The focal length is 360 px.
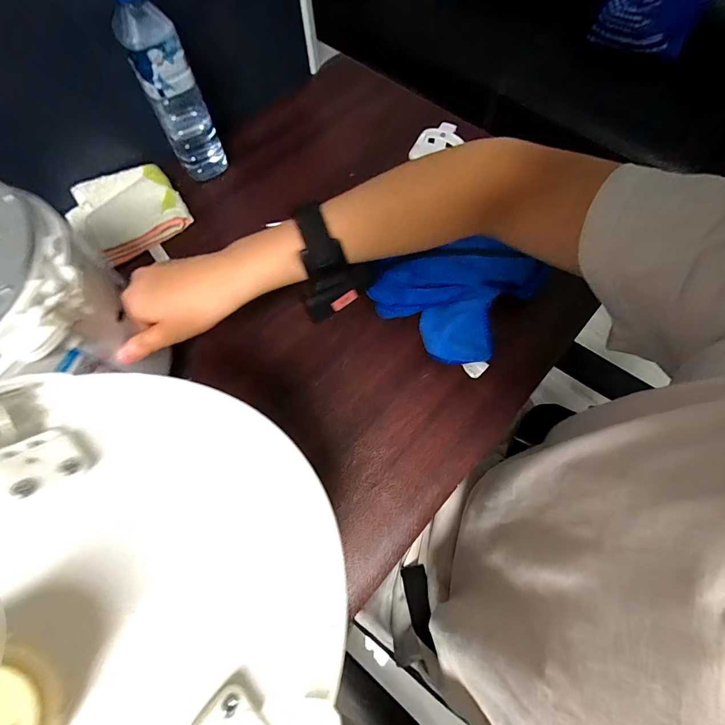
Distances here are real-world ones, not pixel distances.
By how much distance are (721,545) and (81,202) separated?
69.5 centimetres

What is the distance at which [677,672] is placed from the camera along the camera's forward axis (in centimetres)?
15.5

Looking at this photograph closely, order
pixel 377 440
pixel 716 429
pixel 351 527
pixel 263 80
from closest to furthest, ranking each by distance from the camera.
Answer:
pixel 716 429 < pixel 351 527 < pixel 377 440 < pixel 263 80

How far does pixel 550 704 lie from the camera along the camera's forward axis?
0.208 meters

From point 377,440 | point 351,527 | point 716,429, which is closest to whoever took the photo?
point 716,429

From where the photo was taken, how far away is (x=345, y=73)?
2.023 ft

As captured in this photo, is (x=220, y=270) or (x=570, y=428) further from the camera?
(x=570, y=428)

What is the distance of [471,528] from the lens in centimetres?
40.1

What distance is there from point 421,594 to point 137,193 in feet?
2.135

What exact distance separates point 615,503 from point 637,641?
6.7 centimetres

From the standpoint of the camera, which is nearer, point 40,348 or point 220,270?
point 40,348

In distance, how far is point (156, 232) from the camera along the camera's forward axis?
18.88 inches

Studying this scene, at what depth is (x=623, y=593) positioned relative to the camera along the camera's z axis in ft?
0.627

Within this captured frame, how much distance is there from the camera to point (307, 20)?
55.0 cm

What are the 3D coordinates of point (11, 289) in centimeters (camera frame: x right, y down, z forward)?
(-22.1, -4.6, 22.7)

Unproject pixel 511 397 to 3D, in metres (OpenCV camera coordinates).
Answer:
(0.166, 0.038, 0.402)

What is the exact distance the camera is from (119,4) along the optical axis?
1.182ft

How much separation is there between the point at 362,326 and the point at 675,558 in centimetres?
32.2

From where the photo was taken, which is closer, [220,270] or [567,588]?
[567,588]

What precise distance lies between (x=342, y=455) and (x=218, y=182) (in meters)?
0.475

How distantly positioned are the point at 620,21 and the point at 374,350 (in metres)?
1.446

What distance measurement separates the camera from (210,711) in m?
0.156

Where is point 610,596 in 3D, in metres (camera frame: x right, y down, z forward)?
(0.137, 0.129, 0.199)
